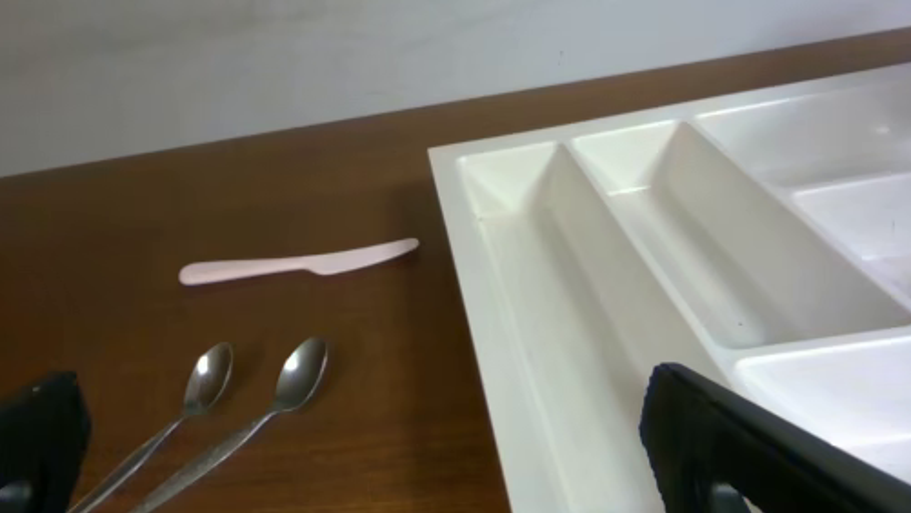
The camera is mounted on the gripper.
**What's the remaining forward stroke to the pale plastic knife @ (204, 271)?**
29 cm

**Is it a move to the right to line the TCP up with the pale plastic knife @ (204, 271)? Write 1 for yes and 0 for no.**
0

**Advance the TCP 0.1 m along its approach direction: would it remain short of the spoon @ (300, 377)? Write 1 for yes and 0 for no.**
1

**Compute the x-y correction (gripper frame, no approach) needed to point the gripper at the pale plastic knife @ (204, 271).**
12 cm left, 17 cm down

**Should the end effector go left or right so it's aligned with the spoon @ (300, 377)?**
Left

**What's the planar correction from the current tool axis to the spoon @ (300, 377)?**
4 cm left, 16 cm down

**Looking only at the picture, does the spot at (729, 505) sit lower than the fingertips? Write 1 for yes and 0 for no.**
1

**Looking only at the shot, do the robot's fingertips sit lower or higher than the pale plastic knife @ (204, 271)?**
Lower

